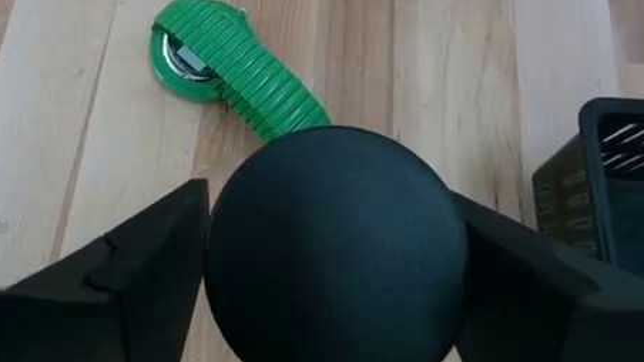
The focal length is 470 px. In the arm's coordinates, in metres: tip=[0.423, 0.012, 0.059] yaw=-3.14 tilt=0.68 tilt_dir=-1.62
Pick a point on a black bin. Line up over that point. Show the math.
Black bin: at (630, 183)
Going straight down, the gripper lands at: (313, 199)
Error right in the picture ~ 0.135 m
Error up in the picture ~ 0.018 m
Picture right, in the arm's axes = (cos(yaw), sin(yaw)) = (cos(-3.14), sin(-3.14)) = (-1.000, -0.002)
Picture up, in the arm's axes = (-sin(yaw), cos(yaw)) = (0.002, -1.000)
Move = error right * picture right + error up * picture up = 0.135 * (-1.000, -0.002) + 0.018 * (0.002, -1.000) = (-0.135, -0.018) m
Goal = tip + move = (0.423, 0.012) + (-0.135, -0.018) = (0.288, -0.006) m
Length of the move = sqrt((-0.135)**2 + (-0.018)**2) = 0.136 m
Lined up before moving (within 0.02 m)? 0.136 >= 0.02, so no
